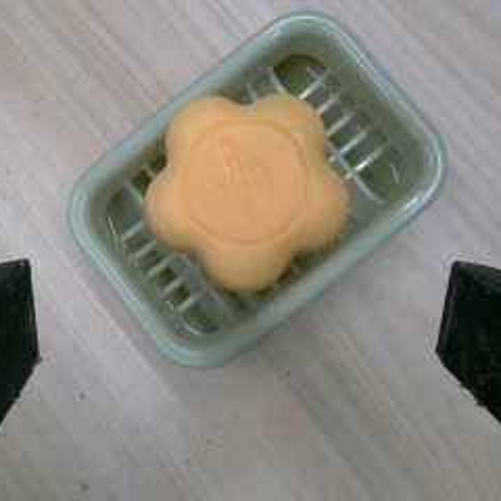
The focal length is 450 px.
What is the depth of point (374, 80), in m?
0.154
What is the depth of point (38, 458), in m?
0.189
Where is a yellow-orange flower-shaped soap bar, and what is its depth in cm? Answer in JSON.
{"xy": [245, 195], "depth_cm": 13.6}
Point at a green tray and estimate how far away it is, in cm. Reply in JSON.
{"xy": [303, 57], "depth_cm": 17.0}
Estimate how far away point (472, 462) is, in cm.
17.6
